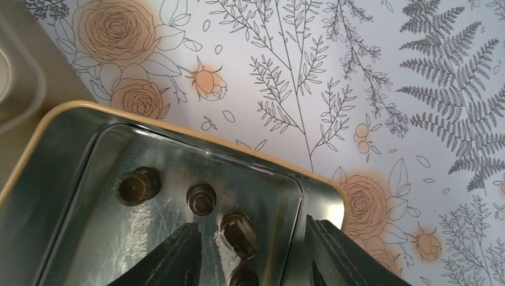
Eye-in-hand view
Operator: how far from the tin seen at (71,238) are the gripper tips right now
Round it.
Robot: 4 in.
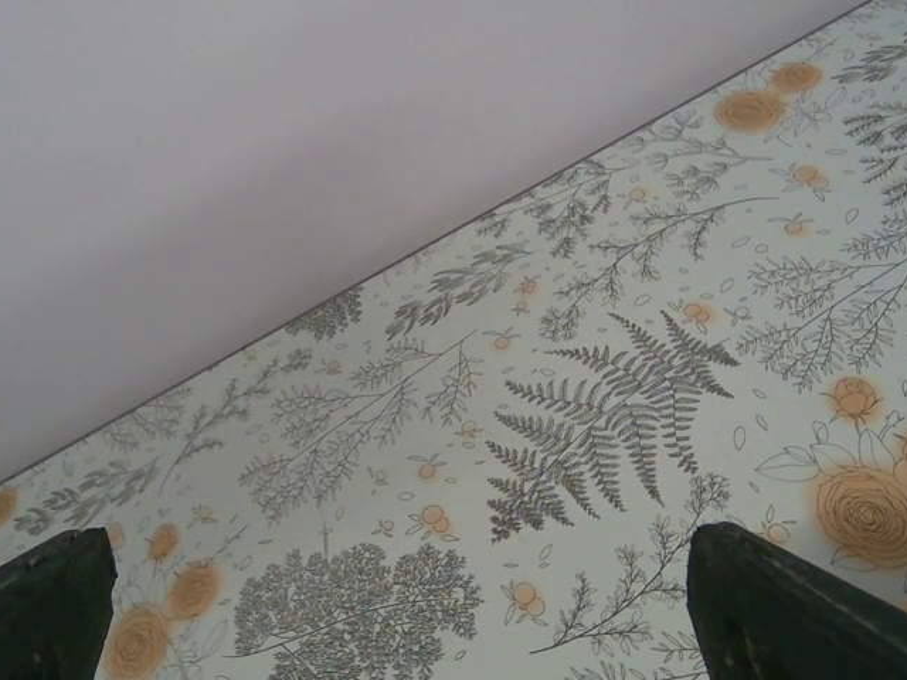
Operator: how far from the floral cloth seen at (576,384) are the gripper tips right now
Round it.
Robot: 10 in.
